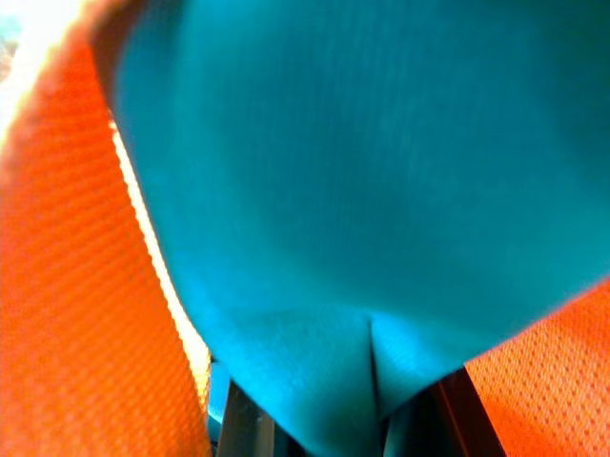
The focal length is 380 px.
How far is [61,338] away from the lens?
0.04 metres

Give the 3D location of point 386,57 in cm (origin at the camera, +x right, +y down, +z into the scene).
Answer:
(1.2, -2.4, 5.2)

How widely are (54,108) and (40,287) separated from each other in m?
0.02

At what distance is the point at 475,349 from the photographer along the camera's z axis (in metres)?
0.06

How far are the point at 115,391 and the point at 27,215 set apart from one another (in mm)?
22

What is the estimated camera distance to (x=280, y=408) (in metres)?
0.06

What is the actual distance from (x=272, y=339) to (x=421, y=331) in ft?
0.08

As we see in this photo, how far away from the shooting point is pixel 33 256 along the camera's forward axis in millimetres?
40

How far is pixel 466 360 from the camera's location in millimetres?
62

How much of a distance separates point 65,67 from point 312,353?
0.05 metres

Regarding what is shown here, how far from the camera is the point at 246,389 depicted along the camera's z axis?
5.7cm

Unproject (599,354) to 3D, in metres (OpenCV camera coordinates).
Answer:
(0.078, 0.033, 0.097)

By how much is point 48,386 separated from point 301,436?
35mm

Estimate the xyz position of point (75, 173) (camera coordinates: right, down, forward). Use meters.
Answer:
(-0.026, -0.006, 0.044)

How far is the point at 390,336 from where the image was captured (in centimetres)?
6.2

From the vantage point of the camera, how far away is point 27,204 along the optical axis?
4.0cm

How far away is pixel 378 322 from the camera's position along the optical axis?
0.206ft
